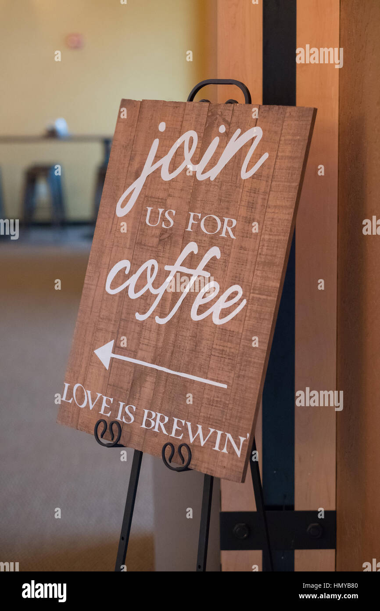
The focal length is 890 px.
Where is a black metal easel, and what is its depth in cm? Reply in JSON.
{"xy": [181, 445], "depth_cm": 171.4}
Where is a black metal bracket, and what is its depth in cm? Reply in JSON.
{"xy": [278, 530], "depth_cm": 212.9}
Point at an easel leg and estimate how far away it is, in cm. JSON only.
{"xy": [260, 509], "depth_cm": 182.4}
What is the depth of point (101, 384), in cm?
181.7
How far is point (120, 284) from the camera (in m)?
1.820
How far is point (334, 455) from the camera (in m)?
2.116
